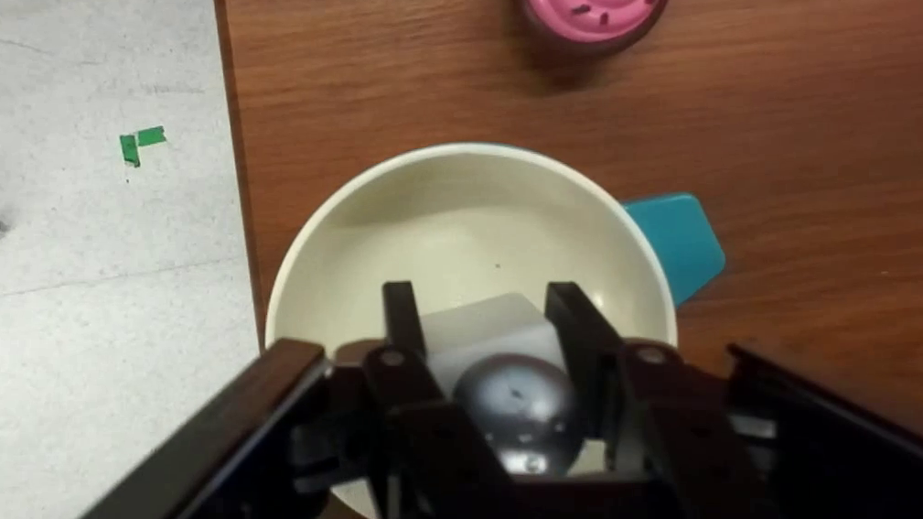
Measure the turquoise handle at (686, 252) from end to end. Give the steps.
Physical span ≈ 3.0 cm
Edges: (657, 197), (705, 286)
Span in pixels = √((705 − 657)² + (286 − 197)²) = 101 px
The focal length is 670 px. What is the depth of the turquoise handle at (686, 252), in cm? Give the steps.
Distance from the camera = focal length × physical span ÷ span in pixels = 670 × 3.0 ÷ 101 = 19.9 cm
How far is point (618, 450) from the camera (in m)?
0.131
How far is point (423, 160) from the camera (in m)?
0.201
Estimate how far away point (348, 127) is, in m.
0.259
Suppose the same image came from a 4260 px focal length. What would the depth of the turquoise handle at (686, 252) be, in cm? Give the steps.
Distance from the camera = focal length × physical span ÷ span in pixels = 4260 × 3.0 ÷ 101 = 126.5 cm
